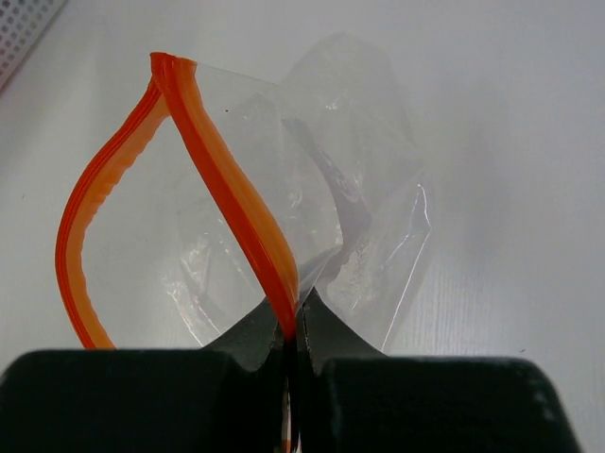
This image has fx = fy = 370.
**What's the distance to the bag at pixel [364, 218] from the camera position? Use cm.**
About 28.6 centimetres.

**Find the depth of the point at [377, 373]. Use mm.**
The depth is 32 millimetres.

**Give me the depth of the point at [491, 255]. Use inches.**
Maybe 12.2 inches.

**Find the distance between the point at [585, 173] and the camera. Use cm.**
I'd estimate 30.5 centimetres.

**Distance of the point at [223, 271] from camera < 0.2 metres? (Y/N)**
N.

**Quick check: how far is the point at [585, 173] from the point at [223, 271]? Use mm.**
That's roughly 312 millimetres.

